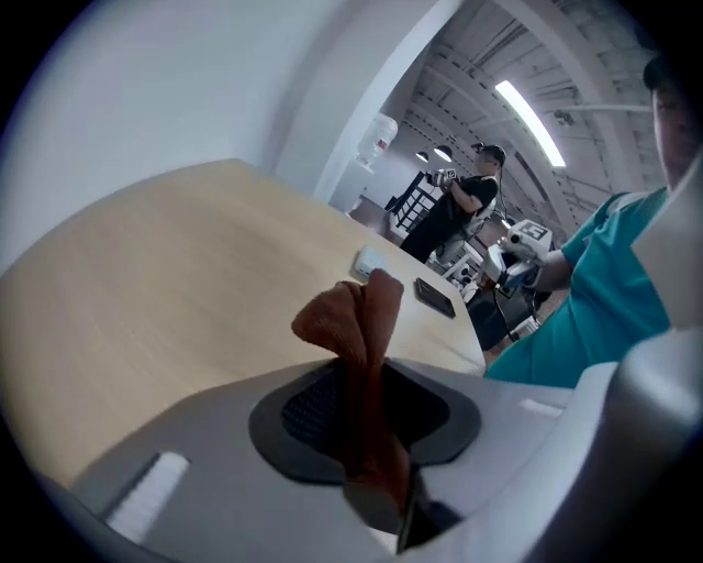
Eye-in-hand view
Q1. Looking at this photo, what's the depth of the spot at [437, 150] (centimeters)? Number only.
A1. 314

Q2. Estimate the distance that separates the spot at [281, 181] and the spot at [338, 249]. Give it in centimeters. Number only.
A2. 33

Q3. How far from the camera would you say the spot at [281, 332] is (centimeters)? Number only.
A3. 19

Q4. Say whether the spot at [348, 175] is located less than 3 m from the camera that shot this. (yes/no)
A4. yes

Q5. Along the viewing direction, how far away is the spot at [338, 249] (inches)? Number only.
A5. 15

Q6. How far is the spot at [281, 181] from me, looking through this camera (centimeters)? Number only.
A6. 47

